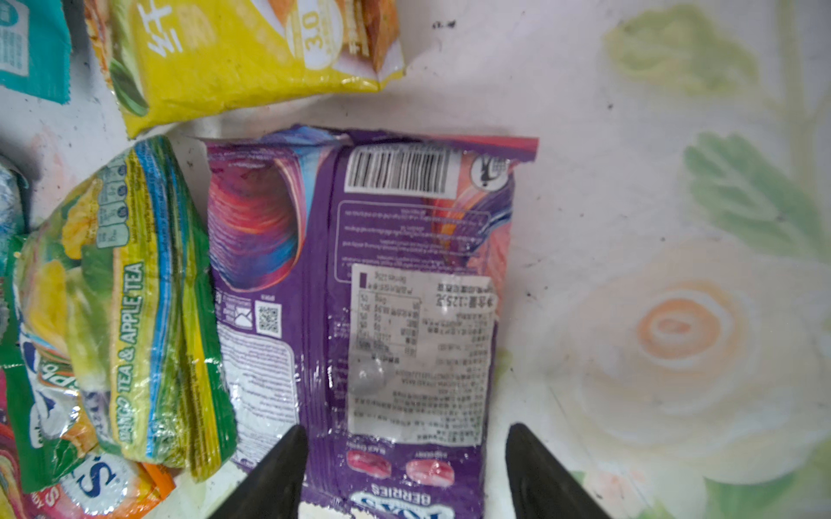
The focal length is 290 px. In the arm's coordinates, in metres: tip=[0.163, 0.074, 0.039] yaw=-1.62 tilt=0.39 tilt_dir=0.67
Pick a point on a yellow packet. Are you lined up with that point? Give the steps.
Yellow packet: pixel (191, 60)
Going straight down, the gripper lands at: (413, 426)
Offset right in the image ≈ -0.083 m
Offset up in the image ≈ 0.117 m
Image right, in the arm's axes = (cos(yaw), sin(yaw)) = (cos(-1.62), sin(-1.62)) = (-0.049, -0.999)
Image up, in the arm's axes = (-sin(yaw), cos(yaw)) = (0.999, -0.049)
Move = offset right × image right + offset up × image up = -0.083 × (-0.049, -0.999) + 0.117 × (0.999, -0.049) = (0.121, 0.077) m
New position = tip + move = (0.163, 0.074) + (0.121, 0.077) = (0.284, 0.151) m
Length of the move = √(0.121² + 0.077²) = 0.143 m
Lined up (within 0.02 m)? 0.143 ≥ 0.02, so no
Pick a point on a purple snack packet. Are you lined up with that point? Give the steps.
Purple snack packet: pixel (359, 225)
Going straight down, the gripper lands at: (413, 426)
Offset right in the image ≈ -0.018 m
Offset up in the image ≈ 0.064 m
Image right, in the arm's axes = (cos(yaw), sin(yaw)) = (cos(-1.62), sin(-1.62)) = (-0.049, -0.999)
Image up, in the arm's axes = (-sin(yaw), cos(yaw)) = (0.999, -0.049)
Move = offset right × image right + offset up × image up = -0.018 × (-0.049, -0.999) + 0.064 × (0.999, -0.049) = (0.065, 0.015) m
New position = tip + move = (0.163, 0.074) + (0.065, 0.015) = (0.228, 0.089) m
Length of the move = √(0.065² + 0.015²) = 0.067 m
Lined up (within 0.02 m)? 0.067 ≥ 0.02, so no
